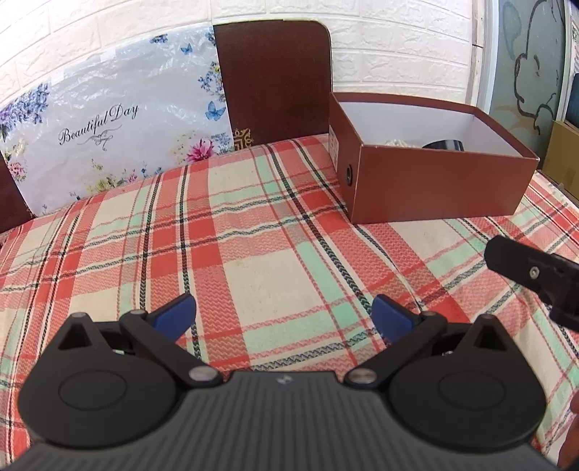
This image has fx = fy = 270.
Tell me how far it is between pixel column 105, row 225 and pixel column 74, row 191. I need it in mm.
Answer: 185 mm
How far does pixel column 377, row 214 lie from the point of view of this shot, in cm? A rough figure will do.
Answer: 30 cm
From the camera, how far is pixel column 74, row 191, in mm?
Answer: 411 mm
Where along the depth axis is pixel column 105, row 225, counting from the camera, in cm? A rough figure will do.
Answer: 33 cm
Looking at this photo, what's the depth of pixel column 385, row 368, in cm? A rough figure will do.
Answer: 6 cm
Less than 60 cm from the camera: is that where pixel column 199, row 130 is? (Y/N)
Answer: Y
